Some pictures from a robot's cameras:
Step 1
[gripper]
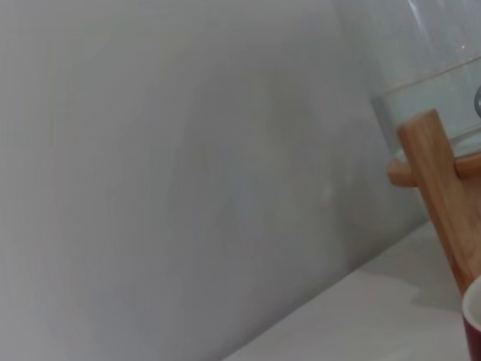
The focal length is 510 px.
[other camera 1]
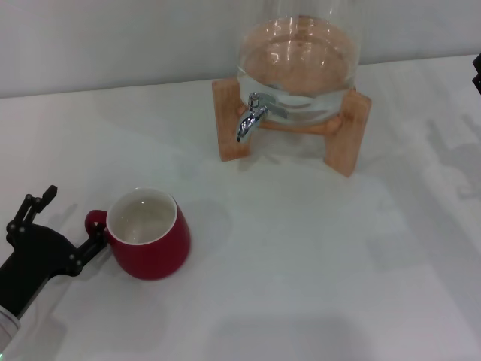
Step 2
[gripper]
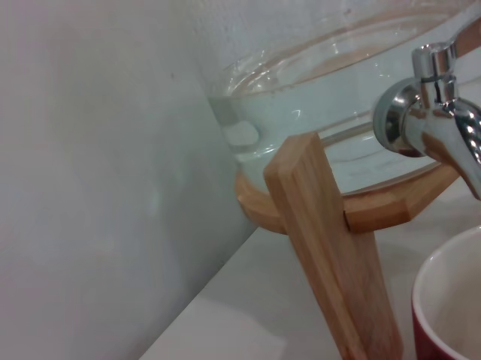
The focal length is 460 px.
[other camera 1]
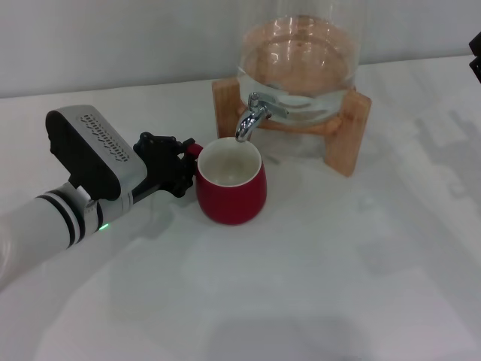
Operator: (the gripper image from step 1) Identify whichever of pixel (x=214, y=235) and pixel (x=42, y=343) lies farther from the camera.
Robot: pixel (x=214, y=235)
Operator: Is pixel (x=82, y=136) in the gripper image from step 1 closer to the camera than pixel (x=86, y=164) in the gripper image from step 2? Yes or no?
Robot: No
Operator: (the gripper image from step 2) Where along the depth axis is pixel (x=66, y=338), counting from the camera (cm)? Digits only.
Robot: 30.4
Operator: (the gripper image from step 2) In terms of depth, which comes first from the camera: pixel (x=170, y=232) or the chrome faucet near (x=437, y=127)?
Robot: chrome faucet near (x=437, y=127)
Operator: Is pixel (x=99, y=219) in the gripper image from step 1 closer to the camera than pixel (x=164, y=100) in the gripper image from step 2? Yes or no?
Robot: No
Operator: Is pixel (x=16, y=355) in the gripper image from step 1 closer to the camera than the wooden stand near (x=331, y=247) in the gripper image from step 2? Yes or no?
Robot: No
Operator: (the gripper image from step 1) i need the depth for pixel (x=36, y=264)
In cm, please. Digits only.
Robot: 39.1
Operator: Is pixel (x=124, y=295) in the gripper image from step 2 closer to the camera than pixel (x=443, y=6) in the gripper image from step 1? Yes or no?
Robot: Yes
